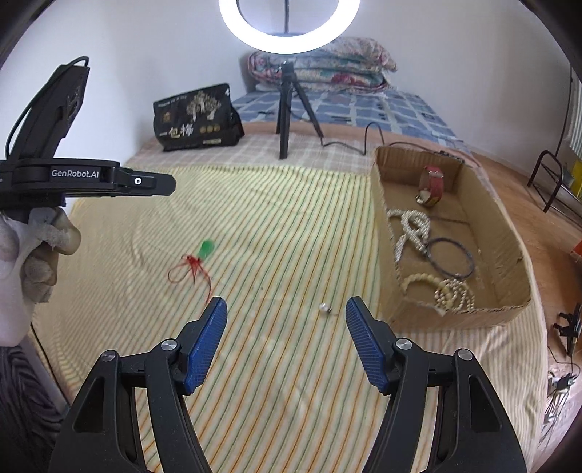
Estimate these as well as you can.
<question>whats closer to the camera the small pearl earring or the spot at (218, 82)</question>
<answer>the small pearl earring</answer>
